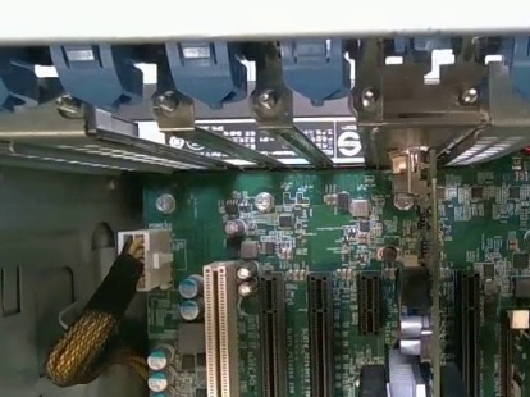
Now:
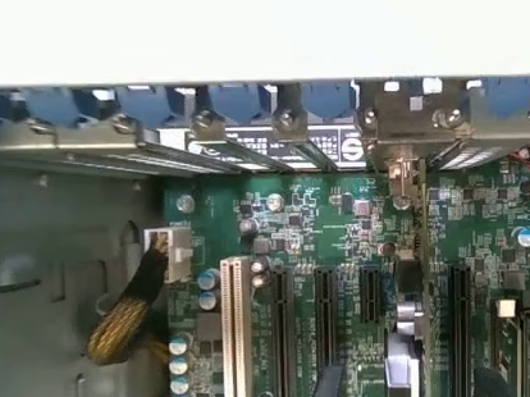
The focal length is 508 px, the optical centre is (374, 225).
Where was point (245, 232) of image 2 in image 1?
[231, 234]
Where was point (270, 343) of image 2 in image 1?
[259, 357]
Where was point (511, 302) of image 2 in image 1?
[525, 312]
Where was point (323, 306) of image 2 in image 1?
[317, 316]
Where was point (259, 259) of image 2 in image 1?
[246, 264]
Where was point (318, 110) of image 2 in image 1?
[304, 89]
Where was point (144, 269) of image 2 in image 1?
[113, 277]
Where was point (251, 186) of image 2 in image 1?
[238, 184]
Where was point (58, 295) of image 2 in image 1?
[12, 307]
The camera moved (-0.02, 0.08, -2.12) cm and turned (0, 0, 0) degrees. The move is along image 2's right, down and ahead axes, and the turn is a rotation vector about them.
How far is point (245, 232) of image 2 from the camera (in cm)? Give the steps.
Match in image 1: (231, 234)
Lens distortion: small
With the camera's turn undone = (231, 234) rotated by (0, 0, 0) degrees = (231, 234)
Parallax in x = 231 - 245 = -14 px
Pixels from centre = 231 - 374 = -143 px
Depth = (focal length * move right - pixels from centre * move ahead) / parallax = (508 * (-0.02) - (-143) * (-2.12)) / (-14) = (-10.16 - 303.16) / (-14) = -313.32 / (-14) = 22.4 cm
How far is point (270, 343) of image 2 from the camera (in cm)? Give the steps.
Match in image 1: (259, 357)
Lens distortion: small
With the camera's turn undone = (259, 357) rotated by (0, 0, 0) degrees = (259, 357)
Parallax in y = 357 - 343 = 14 px
Pixels from centre = 357 - 225 = 132 px
Depth = (focal length * move down - pixels from centre * move ahead) / parallax = (508 * 0.08 - 132 * (-2.12)) / 14 = (40.64 - (-279.84)) / 14 = 320.48 / 14 = 22.9 cm
